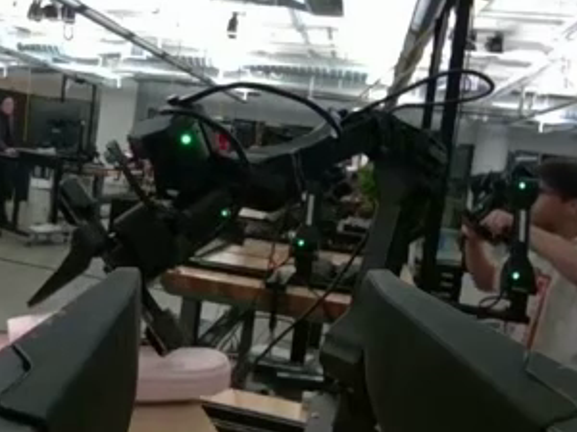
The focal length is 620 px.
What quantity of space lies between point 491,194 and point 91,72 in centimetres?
507.6

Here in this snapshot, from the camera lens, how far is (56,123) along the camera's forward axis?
17.149ft

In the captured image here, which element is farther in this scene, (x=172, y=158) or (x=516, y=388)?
(x=172, y=158)

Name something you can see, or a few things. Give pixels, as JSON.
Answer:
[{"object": "person", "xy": [556, 258]}]

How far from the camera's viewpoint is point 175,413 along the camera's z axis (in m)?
0.515

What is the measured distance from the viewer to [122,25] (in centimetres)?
514.6

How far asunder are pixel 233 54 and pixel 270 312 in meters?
3.781

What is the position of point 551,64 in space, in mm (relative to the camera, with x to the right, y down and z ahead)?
(1912, -1127, 4837)

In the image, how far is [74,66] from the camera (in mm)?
5241

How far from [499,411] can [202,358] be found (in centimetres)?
51.0

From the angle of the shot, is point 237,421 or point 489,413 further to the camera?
point 237,421

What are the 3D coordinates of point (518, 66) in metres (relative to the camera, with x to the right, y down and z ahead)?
(1.715, -1.141, 4.935)

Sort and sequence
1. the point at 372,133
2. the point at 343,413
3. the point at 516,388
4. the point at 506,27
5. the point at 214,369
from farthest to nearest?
the point at 506,27
the point at 343,413
the point at 372,133
the point at 214,369
the point at 516,388

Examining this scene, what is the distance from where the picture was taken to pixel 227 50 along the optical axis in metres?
5.260

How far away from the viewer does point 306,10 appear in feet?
16.738

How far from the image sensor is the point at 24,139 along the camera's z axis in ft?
16.900

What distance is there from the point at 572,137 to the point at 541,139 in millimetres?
205

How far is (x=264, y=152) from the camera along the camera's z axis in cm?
59.1
